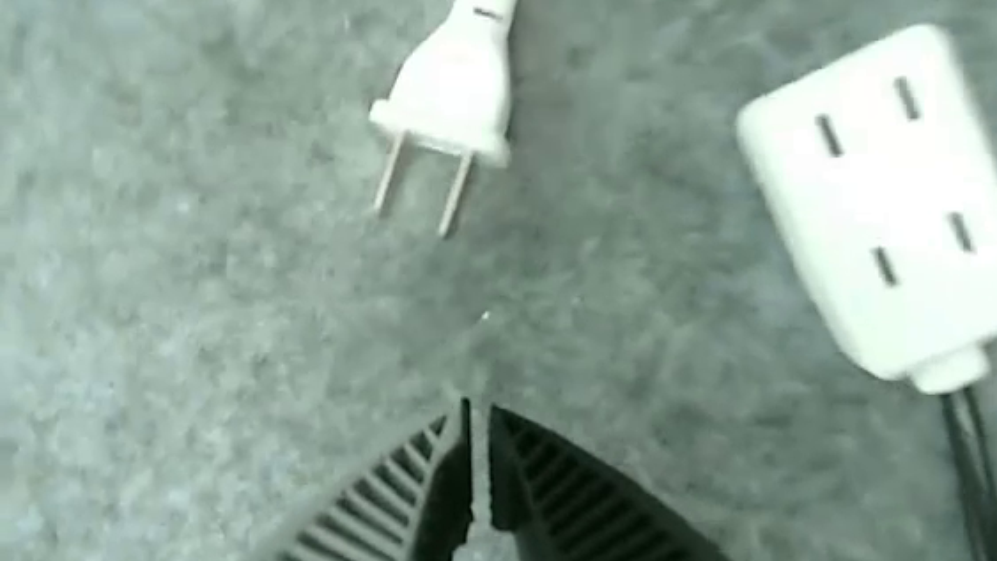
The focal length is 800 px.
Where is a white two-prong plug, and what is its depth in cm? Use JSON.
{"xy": [447, 105], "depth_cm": 12.6}
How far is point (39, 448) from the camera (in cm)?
14.7
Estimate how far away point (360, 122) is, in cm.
13.9
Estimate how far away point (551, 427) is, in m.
0.136
